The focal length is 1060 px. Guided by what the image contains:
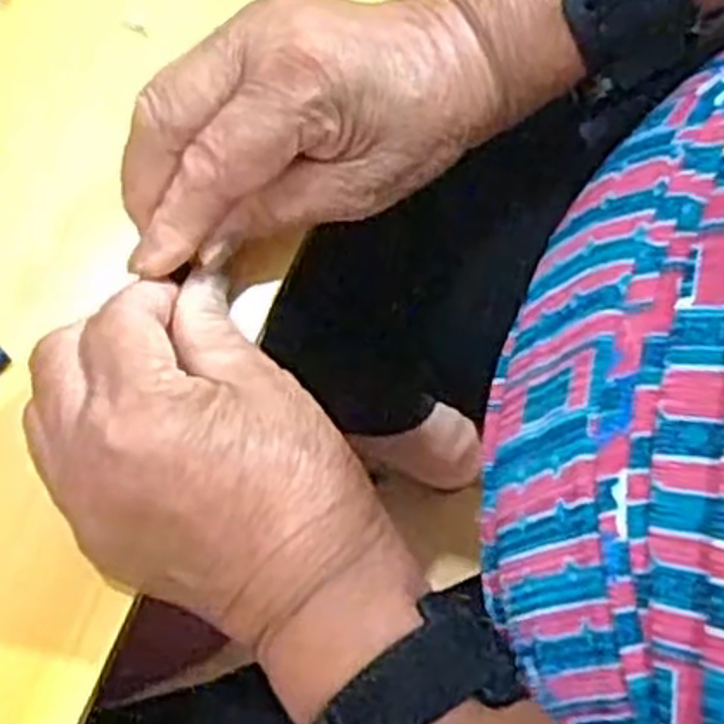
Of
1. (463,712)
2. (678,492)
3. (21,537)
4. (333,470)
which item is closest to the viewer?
(678,492)

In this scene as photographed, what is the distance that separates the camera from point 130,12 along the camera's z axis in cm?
38.7

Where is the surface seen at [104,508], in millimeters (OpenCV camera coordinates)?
(-73, 42, 298)

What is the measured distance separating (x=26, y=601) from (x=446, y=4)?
235mm

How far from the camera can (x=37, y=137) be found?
14.71 inches

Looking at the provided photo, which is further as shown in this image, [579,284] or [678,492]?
[579,284]

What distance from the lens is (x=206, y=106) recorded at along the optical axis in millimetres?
310

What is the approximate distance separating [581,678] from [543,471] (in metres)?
0.055

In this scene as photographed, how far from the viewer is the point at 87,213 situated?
1.204 ft

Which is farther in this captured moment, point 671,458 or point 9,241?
point 9,241

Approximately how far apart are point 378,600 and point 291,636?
0.027 metres

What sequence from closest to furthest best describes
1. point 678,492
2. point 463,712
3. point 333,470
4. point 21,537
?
point 678,492, point 463,712, point 333,470, point 21,537

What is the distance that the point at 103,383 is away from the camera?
0.985 feet

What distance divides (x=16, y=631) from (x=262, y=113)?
0.594 feet

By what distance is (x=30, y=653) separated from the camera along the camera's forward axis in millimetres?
336

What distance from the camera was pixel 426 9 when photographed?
340 millimetres

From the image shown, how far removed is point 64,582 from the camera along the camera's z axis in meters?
0.341

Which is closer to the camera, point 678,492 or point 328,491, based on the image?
point 678,492

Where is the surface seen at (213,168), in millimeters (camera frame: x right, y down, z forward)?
(-44, -57, 311)

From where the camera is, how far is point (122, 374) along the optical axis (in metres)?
0.298

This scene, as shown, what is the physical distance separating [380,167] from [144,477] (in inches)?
4.73

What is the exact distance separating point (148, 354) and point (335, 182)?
80 mm

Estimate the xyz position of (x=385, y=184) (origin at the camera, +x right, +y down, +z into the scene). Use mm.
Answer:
(7, -56, 336)
